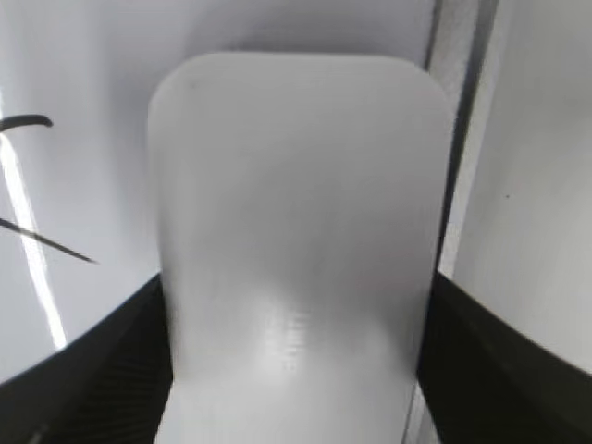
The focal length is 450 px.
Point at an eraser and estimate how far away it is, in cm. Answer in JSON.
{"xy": [296, 213], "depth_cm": 9.0}
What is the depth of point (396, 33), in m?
0.115
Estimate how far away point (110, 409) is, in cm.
7.7
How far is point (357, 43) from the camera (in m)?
0.117
